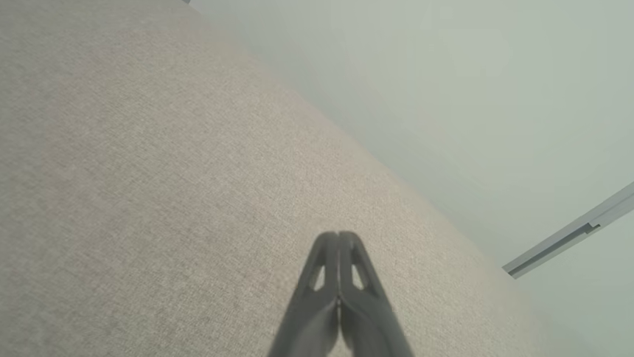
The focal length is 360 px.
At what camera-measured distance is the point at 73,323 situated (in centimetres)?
15.1

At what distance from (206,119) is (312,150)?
0.373 ft

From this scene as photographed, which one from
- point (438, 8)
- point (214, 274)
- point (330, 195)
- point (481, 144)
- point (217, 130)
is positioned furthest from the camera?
point (481, 144)

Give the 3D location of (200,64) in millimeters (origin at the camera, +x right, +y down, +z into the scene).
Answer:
(-107, -104, 353)

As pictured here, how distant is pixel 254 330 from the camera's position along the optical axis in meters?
0.192

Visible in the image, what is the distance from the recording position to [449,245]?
43.5cm

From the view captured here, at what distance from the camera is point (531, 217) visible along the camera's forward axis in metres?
0.813

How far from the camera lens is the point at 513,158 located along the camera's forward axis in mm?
765

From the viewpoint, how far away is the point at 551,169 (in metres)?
0.756

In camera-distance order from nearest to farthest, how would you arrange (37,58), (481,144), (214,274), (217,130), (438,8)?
(214,274) < (37,58) < (217,130) < (438,8) < (481,144)

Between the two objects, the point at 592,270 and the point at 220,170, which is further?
the point at 592,270

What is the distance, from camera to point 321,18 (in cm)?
74.1

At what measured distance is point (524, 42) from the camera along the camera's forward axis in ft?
2.205

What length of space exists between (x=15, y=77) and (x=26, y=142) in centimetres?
5.1

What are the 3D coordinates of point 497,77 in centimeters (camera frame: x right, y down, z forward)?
(35.6, -19.9, 70.8)

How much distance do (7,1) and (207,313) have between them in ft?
0.832

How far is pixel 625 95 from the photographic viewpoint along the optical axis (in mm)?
664

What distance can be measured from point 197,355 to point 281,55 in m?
0.706

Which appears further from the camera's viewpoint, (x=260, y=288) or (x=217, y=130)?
(x=217, y=130)

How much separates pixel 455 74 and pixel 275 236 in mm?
618

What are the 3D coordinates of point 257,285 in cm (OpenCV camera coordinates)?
(-3.5, 6.3, 21.2)

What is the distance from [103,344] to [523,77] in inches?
30.78
